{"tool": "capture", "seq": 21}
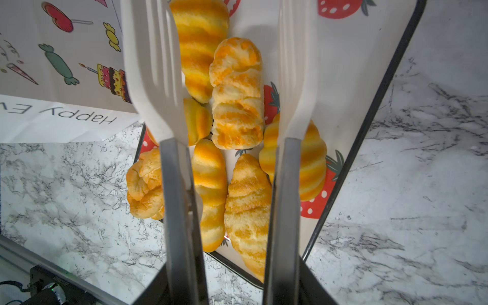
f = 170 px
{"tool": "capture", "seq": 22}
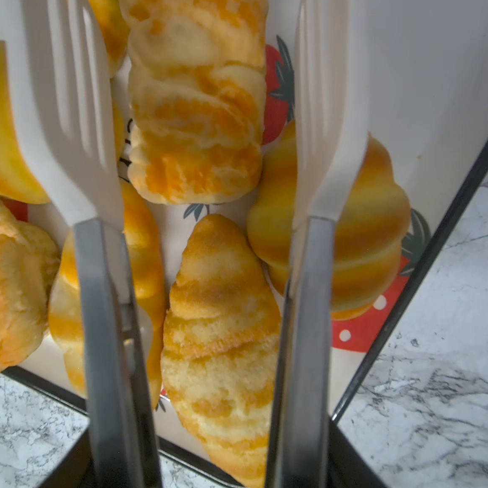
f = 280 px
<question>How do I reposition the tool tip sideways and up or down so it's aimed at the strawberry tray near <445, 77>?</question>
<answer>11.1 centimetres to the right / 8.9 centimetres up.</answer>
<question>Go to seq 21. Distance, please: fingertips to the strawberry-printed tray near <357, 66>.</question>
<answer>20.1 centimetres.</answer>
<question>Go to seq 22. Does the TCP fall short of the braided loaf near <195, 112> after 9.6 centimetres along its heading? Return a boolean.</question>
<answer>False</answer>
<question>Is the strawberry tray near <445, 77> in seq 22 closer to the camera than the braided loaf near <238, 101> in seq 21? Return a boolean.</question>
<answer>True</answer>
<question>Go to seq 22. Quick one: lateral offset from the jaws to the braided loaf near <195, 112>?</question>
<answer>0.6 centimetres to the left.</answer>
